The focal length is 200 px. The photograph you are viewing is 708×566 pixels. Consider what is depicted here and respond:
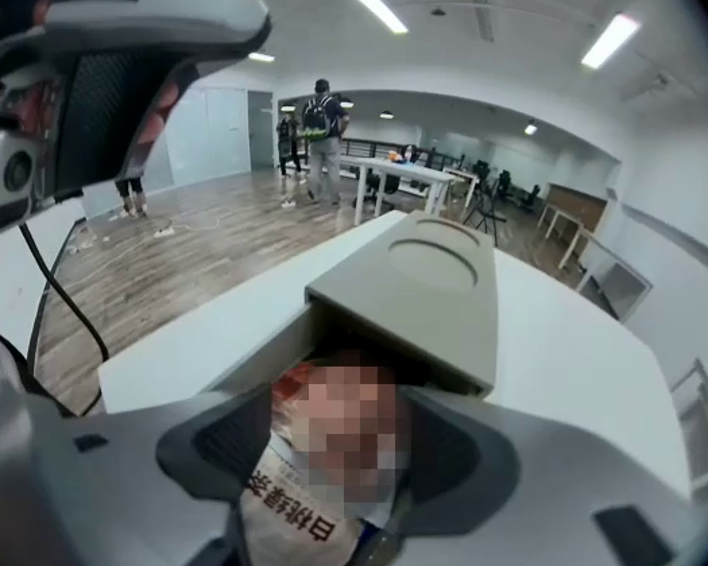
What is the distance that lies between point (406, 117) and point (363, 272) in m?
6.728

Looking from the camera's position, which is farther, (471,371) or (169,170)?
(169,170)

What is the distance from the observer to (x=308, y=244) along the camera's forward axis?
1.861m

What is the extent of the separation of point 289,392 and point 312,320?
52mm

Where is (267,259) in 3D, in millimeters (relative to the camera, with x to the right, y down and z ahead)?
(-712, -199, 1586)

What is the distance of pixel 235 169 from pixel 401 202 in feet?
14.266

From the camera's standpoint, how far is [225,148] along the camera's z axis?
3.966m

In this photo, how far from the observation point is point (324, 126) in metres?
2.063

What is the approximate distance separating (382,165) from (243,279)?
5.217 feet

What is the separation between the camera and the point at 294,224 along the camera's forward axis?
218.9cm

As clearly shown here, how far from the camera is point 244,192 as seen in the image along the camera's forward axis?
3.093 metres

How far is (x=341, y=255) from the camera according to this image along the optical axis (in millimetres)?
290

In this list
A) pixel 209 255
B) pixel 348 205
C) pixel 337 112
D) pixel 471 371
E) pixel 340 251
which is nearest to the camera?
pixel 471 371

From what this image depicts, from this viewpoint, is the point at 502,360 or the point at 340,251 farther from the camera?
the point at 340,251

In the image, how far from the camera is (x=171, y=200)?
2.664 m

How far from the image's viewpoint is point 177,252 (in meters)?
1.478

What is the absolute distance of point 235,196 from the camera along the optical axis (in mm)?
2899

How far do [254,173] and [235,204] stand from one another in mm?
2721

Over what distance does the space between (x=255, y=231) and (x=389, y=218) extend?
6.338 feet

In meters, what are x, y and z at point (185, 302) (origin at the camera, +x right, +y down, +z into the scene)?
(-1.103, 0.126, 1.076)

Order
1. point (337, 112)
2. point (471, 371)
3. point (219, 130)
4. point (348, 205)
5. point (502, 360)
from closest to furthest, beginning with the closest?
point (471, 371), point (502, 360), point (337, 112), point (348, 205), point (219, 130)

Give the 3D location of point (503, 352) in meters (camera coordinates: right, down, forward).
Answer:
(0.164, 0.074, 0.191)

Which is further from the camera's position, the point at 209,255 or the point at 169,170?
the point at 169,170
